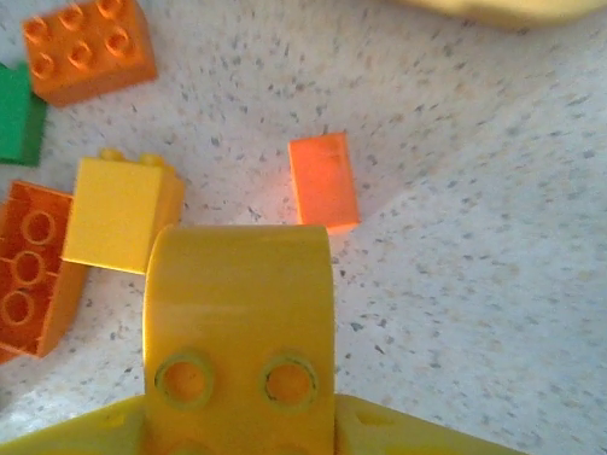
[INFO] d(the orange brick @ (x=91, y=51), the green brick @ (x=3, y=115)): 5 cm.
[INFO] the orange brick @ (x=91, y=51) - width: 5 cm.
